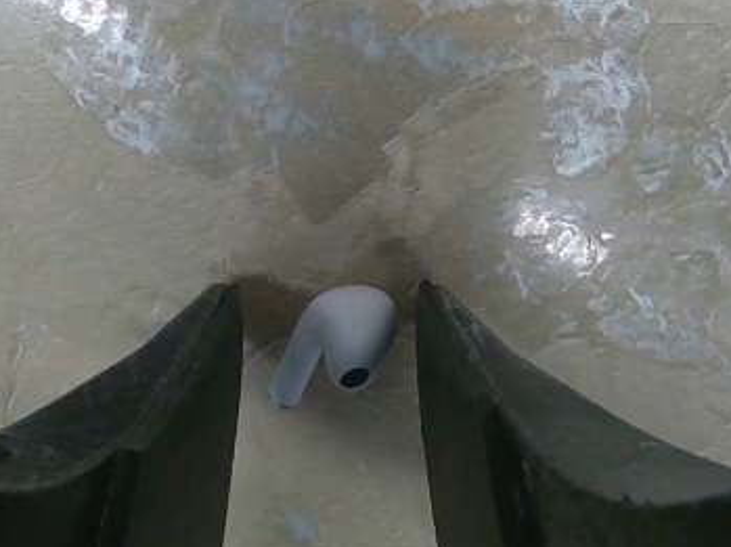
How far away does the point at <229, 70> sit from the point where this was shot? (in metres)
~0.134 m.
Work out how far the point at <137, 51> is from the camera's viewpoint. (in metres)
~0.133 m.
Give the depth of the point at <350, 298> relative to the camera. (in metres)
~0.151 m.
Give me the depth of the point at <168, 82>. (in metres)
~0.135 m.
Depth check: is the point at <346, 59> in front of the point at <166, 506> from the camera's point of view?
No.
How far is the point at <350, 298> away from the point at <99, 112>? (in metres)
~0.055 m.
